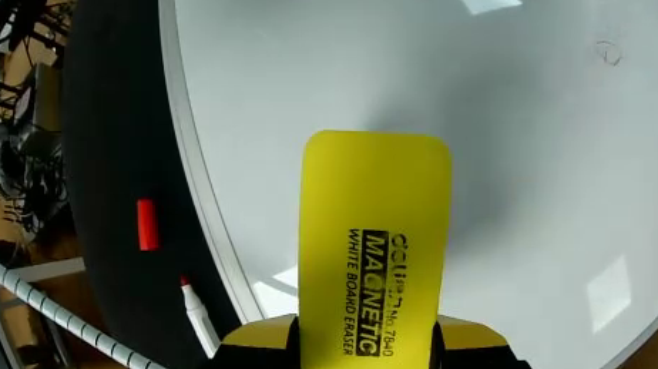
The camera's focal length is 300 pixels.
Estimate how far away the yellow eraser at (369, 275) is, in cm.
9.1
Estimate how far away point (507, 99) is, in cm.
17.9
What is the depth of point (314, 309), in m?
0.086
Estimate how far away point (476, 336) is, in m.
0.079
